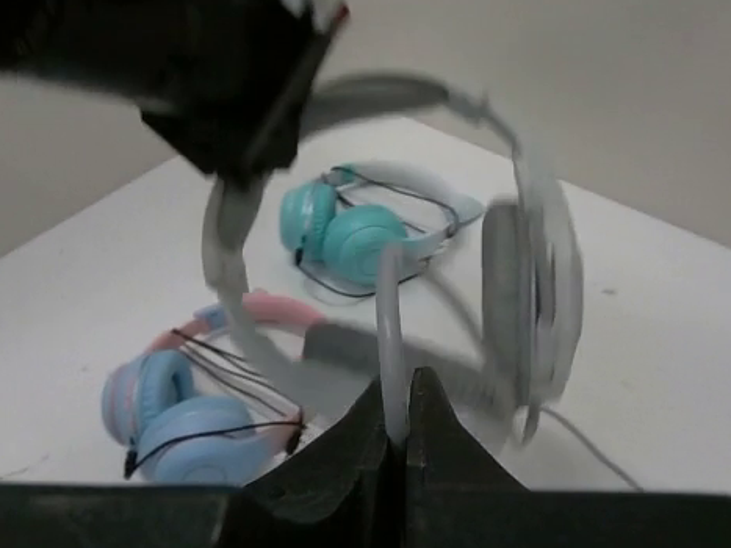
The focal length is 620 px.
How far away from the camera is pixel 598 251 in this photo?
66.6 cm

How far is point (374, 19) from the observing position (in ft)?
2.696

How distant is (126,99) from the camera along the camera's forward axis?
24.9 cm

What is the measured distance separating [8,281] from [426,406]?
709mm

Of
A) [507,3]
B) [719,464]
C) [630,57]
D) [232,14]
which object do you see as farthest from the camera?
[507,3]

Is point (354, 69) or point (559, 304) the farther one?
point (354, 69)

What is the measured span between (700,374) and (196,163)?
482 millimetres

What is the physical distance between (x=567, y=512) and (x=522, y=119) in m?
0.771

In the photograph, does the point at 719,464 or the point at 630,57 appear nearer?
the point at 719,464

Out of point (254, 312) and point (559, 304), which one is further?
point (254, 312)

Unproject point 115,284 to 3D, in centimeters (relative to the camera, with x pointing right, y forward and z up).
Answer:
(-26.5, 68.5, -1.2)

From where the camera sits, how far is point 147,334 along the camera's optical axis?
2.071 feet

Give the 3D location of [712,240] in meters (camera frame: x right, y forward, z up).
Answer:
(0.396, 0.663, 0.039)

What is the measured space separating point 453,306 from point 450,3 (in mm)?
365

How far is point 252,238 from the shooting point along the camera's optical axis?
722mm

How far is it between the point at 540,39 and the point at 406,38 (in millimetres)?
197

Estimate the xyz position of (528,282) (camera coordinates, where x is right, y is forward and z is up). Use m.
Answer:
(0.082, 0.304, -0.004)

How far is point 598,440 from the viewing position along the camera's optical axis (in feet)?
1.656

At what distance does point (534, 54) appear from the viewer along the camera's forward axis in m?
0.688

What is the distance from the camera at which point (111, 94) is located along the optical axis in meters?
0.242

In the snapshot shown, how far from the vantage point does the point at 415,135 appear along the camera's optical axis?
84.8cm

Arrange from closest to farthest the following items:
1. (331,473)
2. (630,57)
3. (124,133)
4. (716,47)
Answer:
(331,473), (716,47), (630,57), (124,133)

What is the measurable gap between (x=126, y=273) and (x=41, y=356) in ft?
0.397
